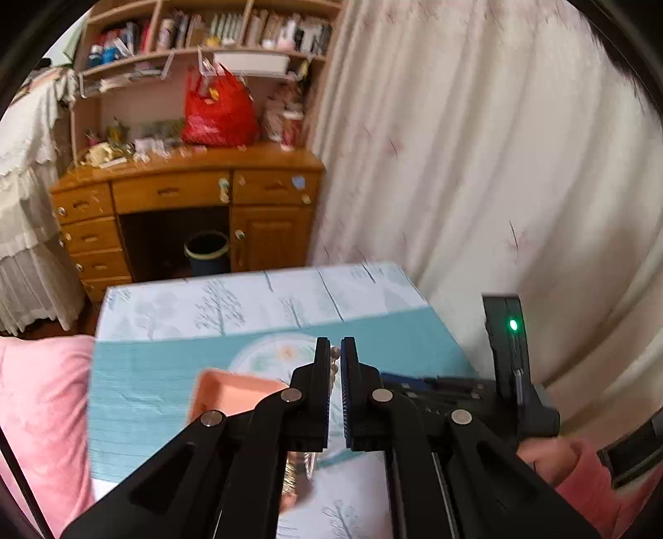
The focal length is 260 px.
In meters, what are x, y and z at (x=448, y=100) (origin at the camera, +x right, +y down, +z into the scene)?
(0.254, -0.385, 0.398)

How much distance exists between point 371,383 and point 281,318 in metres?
0.353

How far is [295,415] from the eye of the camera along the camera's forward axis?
0.073 m

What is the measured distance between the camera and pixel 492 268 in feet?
1.256

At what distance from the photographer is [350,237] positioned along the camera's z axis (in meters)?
0.778

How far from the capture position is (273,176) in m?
0.869

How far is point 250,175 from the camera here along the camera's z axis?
2.742ft

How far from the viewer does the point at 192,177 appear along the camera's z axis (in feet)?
2.482

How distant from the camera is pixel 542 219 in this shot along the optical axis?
28.0cm

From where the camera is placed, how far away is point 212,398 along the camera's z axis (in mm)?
292

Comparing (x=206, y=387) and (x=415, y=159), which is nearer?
(x=206, y=387)

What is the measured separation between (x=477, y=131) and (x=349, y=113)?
1.699 ft

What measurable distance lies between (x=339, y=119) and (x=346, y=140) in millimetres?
120

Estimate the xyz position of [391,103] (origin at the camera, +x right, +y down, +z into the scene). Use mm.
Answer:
(161, -466, 535)

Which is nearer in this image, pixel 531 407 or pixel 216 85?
pixel 531 407

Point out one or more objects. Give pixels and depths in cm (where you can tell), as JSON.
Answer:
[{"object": "wooden desk", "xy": [187, 187], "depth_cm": 77.2}, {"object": "beaded strand", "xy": [336, 355]}]

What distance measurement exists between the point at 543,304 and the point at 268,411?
42.5 cm

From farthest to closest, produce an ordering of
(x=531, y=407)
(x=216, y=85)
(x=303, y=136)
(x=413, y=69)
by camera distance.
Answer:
(x=303, y=136), (x=216, y=85), (x=413, y=69), (x=531, y=407)
